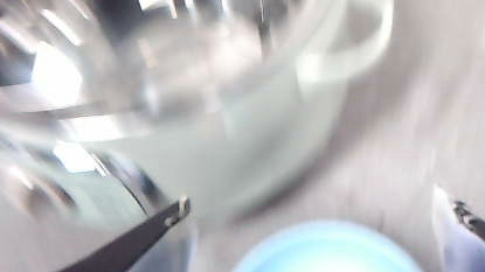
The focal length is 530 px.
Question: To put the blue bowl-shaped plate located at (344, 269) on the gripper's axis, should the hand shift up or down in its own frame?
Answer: Down

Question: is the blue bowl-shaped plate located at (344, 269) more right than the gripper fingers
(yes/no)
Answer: Yes

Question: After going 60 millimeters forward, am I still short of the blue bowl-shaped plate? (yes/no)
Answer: Yes

